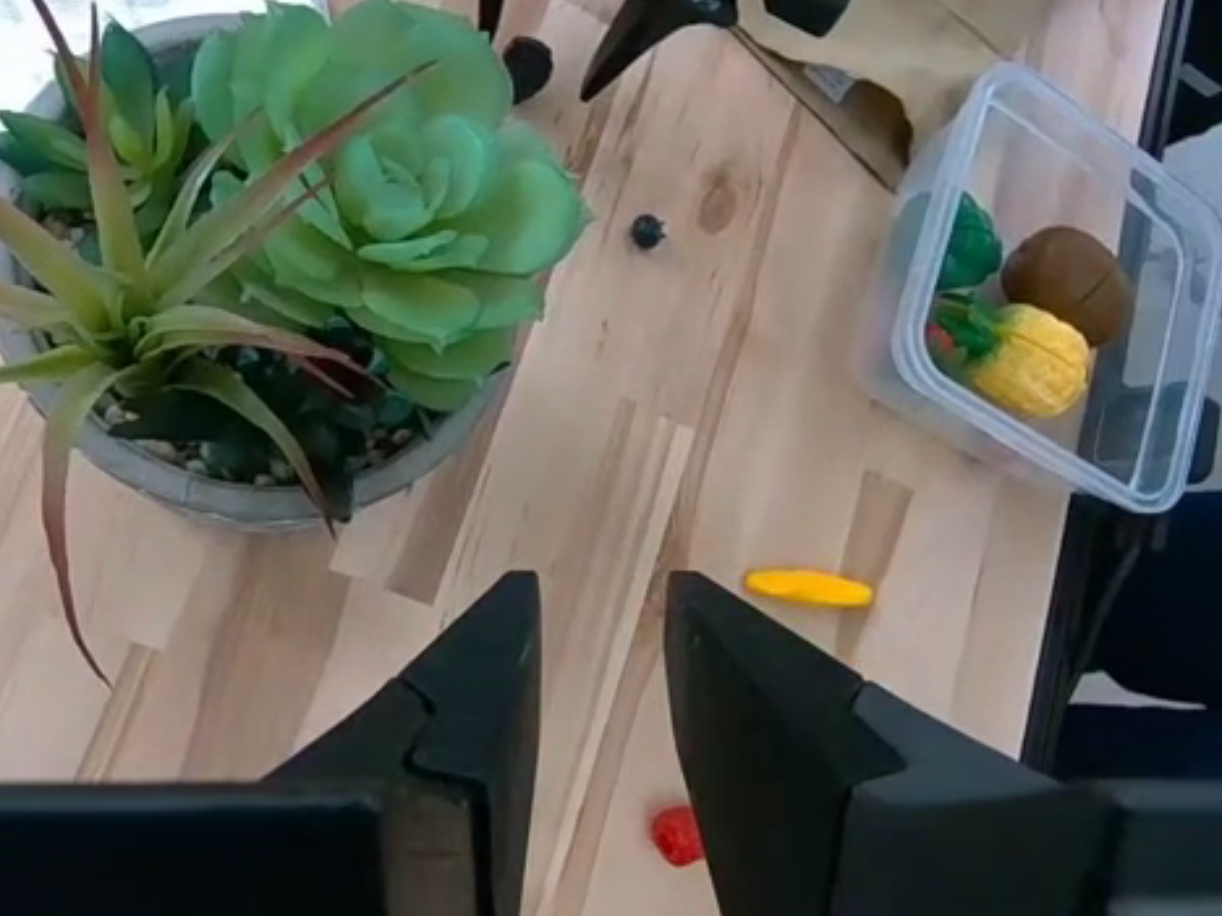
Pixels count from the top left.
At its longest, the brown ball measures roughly 64 millimeters.
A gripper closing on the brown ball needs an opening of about 42 millimeters.
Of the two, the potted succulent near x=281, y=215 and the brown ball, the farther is the brown ball.
